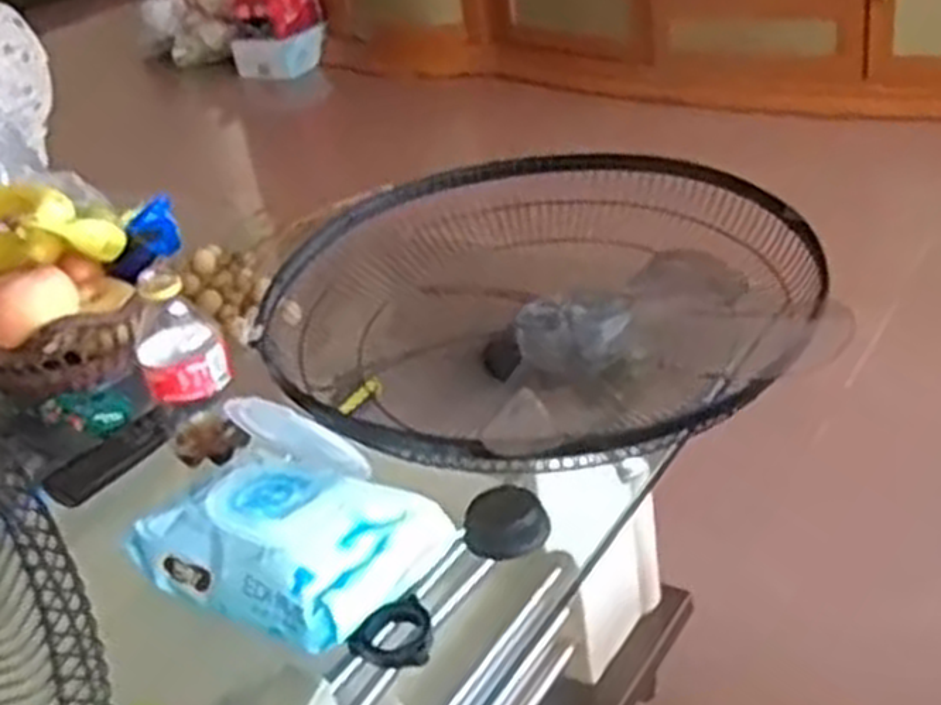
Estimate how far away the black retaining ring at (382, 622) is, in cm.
64.3
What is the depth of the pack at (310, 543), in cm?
67.9
